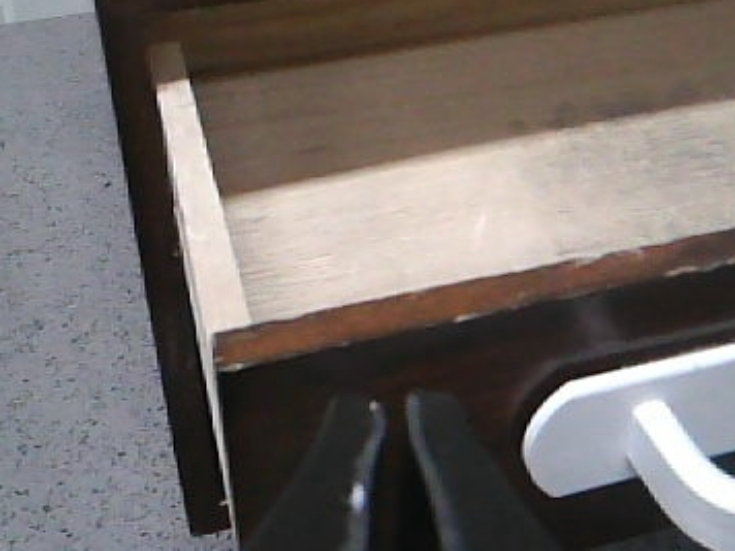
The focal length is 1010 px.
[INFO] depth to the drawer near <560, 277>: 18.3 centimetres
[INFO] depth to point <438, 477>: 8.9 centimetres
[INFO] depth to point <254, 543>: 7.9 centimetres
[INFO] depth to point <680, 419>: 19.8 centimetres
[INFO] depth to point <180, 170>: 24.8 centimetres
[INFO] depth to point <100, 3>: 25.8 centimetres
